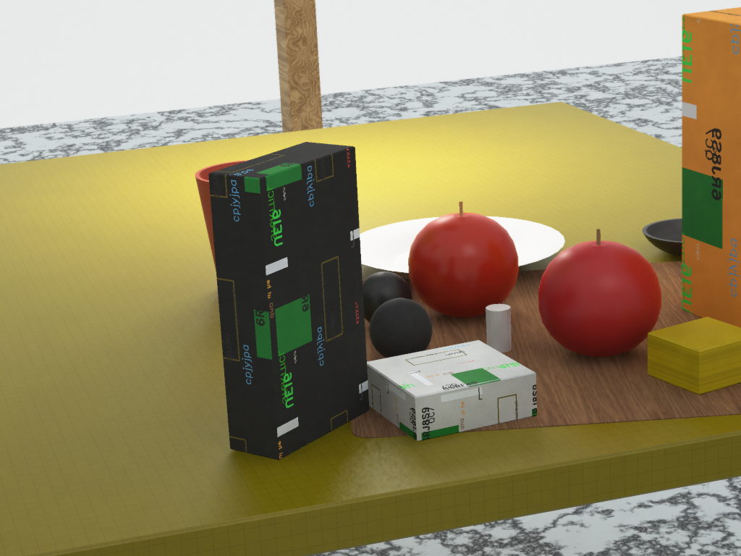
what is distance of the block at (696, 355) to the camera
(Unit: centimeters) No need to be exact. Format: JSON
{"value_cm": 106}
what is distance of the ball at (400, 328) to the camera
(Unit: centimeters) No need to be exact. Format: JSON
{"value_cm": 114}
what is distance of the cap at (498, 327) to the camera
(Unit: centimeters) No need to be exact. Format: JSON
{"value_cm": 116}
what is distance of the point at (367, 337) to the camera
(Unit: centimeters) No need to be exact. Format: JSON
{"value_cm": 121}
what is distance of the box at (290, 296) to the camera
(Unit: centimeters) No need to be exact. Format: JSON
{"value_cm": 99}
